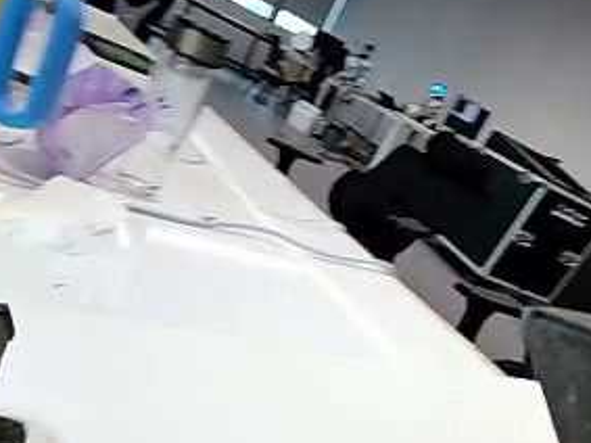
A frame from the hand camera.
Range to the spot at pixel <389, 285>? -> 83.1 centimetres
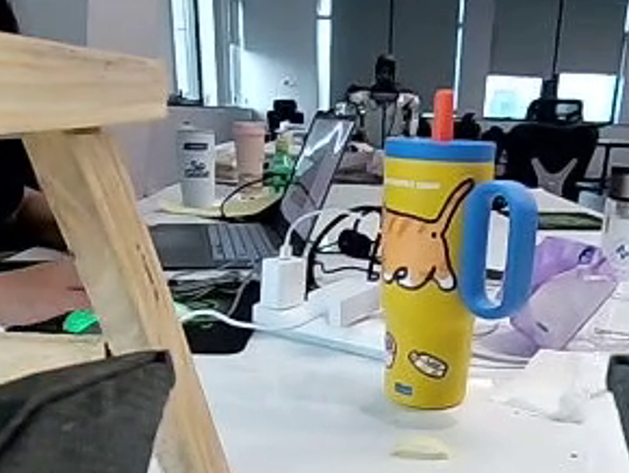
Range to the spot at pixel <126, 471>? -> 8.6 centimetres
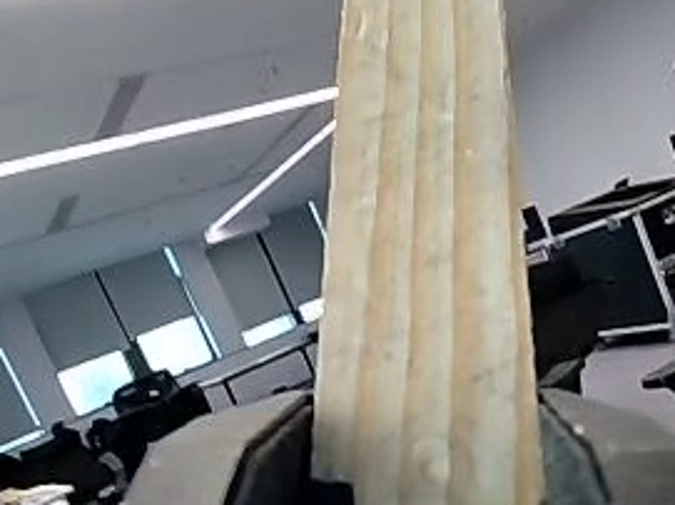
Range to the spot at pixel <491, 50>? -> 12.4 centimetres
